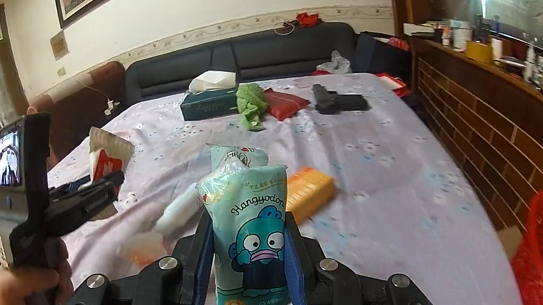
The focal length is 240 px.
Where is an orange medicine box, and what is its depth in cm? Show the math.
Position in the image: (310, 188)
Edge pixels: (294, 174), (320, 207)
Apparent span = sqrt((320 - 294)^2 + (207 - 174)^2) = 42 px
Real span ≈ 5.1 cm
Depth = focal length * real span / apparent span = 240 * 5.1 / 42 = 29.1 cm
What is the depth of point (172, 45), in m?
1.81
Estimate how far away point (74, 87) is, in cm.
146.3
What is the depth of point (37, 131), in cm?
13.9
